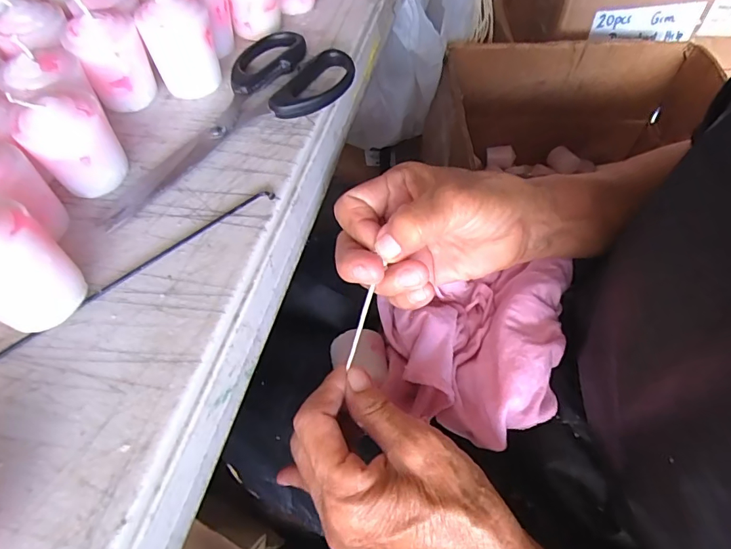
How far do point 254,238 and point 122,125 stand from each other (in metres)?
0.122

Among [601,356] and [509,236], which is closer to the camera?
[601,356]

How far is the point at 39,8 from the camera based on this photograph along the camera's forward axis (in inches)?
9.66

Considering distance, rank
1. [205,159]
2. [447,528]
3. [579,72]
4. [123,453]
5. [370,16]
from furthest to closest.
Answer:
[579,72] > [370,16] > [205,159] > [447,528] > [123,453]

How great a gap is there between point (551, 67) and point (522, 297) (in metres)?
0.506

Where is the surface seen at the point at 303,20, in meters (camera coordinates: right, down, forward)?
(-0.045, -0.184, 0.322)

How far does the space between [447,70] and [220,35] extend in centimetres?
38.8

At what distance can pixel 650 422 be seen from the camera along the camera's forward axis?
0.537 feet

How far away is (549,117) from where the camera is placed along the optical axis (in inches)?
28.64

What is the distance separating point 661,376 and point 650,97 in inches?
26.78

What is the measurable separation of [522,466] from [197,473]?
0.635ft

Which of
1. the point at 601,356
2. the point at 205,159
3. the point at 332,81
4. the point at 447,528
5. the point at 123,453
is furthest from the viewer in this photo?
the point at 332,81

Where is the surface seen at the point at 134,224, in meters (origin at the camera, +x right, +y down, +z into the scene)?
(-0.116, -0.025, 0.222)

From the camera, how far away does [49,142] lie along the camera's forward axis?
201 millimetres

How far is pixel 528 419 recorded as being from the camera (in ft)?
0.859

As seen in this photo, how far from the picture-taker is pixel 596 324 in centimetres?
24.2

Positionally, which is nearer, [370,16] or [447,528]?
[447,528]

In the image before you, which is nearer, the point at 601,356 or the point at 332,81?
the point at 601,356

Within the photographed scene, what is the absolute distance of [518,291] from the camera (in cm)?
28.7

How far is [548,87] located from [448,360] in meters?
0.572

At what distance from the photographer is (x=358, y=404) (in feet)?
0.743

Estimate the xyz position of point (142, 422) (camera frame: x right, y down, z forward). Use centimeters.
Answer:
(-8.5, 5.7, 17.0)

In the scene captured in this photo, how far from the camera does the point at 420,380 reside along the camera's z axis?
0.889ft
